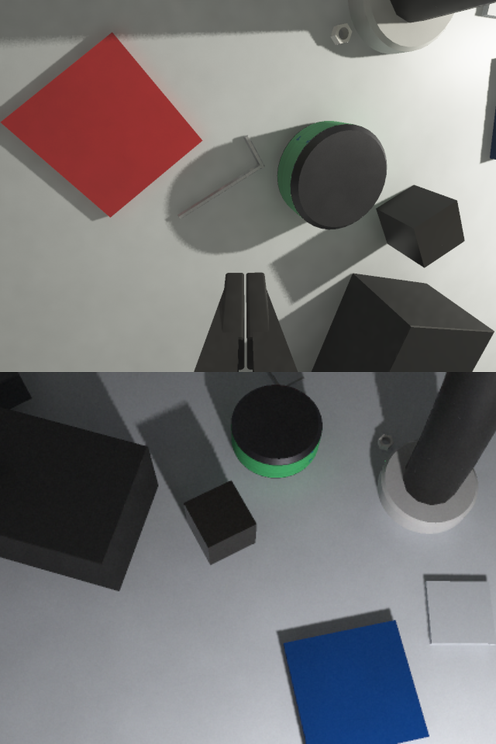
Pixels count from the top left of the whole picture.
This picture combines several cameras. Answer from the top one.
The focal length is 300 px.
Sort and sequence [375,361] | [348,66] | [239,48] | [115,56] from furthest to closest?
[375,361], [348,66], [239,48], [115,56]

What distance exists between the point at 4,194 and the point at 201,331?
0.190 meters

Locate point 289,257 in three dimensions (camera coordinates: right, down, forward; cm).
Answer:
(3.9, 6.7, 27.9)

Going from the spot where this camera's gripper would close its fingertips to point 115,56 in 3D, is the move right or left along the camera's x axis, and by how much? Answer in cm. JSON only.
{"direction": "left", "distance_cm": 8.2}

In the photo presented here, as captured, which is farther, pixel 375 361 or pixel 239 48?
pixel 375 361

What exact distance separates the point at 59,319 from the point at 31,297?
1.04 inches

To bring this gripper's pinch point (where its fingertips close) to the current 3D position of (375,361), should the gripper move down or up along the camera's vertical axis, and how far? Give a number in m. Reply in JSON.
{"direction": "down", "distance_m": 0.106}

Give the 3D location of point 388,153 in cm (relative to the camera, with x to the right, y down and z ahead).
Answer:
(13.0, -3.0, 27.7)

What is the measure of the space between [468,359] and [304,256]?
178 millimetres

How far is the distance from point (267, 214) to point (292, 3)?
0.162 m

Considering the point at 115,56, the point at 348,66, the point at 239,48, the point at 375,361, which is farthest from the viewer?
the point at 375,361

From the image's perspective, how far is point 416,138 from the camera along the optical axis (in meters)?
0.282

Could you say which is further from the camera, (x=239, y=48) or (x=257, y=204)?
(x=257, y=204)

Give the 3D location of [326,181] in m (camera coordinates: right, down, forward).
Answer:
(0.059, -0.003, 0.225)

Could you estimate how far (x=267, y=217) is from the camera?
0.852 feet

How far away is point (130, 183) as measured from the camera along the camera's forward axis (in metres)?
0.214

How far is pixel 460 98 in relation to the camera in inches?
11.15

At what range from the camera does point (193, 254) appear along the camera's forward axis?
0.250 metres

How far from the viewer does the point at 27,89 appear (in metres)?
0.184

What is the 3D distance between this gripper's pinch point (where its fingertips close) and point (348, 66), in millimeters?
192

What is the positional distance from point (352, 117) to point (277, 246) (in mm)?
130

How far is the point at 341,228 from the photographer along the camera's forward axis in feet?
0.944

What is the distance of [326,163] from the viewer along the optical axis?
22.0 cm

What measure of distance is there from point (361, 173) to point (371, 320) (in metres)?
0.141

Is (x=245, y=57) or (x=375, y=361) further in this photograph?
(x=375, y=361)

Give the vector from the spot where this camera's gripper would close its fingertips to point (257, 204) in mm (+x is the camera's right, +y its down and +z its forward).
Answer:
(10, -31, 111)

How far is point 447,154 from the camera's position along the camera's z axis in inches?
11.77
